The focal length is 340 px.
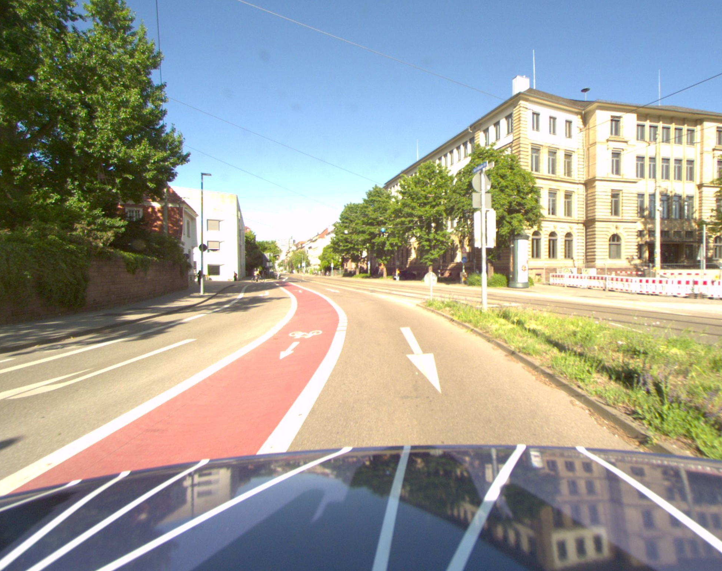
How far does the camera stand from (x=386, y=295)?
851 inches

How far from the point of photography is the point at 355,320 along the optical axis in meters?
11.8

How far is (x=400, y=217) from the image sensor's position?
43.3 metres

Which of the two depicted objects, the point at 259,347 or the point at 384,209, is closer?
the point at 259,347

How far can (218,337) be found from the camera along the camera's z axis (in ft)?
32.6

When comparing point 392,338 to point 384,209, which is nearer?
point 392,338

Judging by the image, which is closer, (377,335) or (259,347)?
(259,347)

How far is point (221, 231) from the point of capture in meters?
56.1

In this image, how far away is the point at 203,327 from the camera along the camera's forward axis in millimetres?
12018

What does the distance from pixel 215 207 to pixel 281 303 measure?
140ft

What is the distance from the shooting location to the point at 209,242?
2207 inches

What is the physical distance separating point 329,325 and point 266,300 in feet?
36.9

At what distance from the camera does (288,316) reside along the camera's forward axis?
13725mm

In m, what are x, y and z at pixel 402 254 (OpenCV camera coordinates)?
(7.93, -5.86, 64.15)

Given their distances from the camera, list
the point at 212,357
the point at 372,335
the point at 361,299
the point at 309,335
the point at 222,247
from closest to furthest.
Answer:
the point at 212,357 → the point at 372,335 → the point at 309,335 → the point at 361,299 → the point at 222,247

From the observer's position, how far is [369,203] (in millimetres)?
56522

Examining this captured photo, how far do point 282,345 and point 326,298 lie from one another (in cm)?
1305

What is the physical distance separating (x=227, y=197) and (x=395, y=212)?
29.9 m

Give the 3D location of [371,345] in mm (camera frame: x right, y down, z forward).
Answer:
(242, 1366, 7843)

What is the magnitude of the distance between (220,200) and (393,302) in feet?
154

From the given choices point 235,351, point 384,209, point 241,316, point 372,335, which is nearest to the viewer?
point 235,351

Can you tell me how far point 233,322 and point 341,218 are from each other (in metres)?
58.9

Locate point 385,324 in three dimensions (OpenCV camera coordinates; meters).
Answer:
(0.75, 1.20, 10.44)
